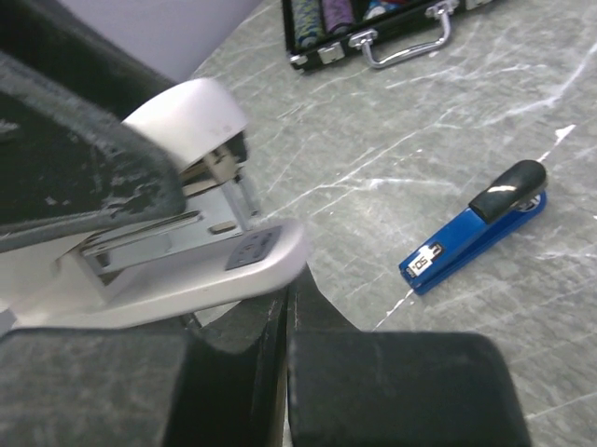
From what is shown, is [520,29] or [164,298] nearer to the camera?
[164,298]

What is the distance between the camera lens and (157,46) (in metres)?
0.589

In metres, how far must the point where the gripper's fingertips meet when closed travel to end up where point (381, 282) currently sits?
0.242

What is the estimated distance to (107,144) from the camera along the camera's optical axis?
72 mm

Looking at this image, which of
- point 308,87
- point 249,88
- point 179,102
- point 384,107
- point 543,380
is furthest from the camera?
point 249,88

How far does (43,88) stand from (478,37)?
479 mm

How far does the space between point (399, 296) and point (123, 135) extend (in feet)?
1.075

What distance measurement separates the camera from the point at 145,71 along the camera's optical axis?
0.103 m

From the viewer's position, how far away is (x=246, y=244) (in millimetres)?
104

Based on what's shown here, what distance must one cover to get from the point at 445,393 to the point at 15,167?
0.091 meters

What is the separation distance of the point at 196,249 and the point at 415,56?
1.426 feet

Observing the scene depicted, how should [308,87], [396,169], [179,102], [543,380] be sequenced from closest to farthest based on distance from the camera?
[179,102] → [543,380] → [396,169] → [308,87]

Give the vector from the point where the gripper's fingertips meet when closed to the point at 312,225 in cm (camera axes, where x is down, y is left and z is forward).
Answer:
(-1.4, -1.3, 27.7)

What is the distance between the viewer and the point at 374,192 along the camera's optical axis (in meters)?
0.410

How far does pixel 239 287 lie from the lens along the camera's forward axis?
9.7cm

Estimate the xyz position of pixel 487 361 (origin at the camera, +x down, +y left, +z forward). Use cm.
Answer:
(1.2, -1.6, 3.2)

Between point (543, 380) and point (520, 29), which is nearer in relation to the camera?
point (543, 380)

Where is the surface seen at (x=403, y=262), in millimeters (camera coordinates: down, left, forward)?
(37, -91, 339)

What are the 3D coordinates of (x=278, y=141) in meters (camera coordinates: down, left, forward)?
(-0.108, 0.036, 0.491)

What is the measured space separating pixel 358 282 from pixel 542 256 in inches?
6.68

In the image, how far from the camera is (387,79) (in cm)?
45.7

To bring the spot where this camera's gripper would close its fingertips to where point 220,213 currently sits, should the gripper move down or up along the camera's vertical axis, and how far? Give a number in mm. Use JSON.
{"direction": "up", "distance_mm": 21}

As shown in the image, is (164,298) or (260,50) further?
(260,50)

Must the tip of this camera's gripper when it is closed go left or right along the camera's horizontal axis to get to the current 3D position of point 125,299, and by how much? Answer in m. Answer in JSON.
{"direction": "left", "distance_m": 0.048}

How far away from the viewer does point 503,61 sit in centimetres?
40.5

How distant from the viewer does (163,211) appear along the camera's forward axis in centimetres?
7.7

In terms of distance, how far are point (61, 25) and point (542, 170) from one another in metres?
0.323
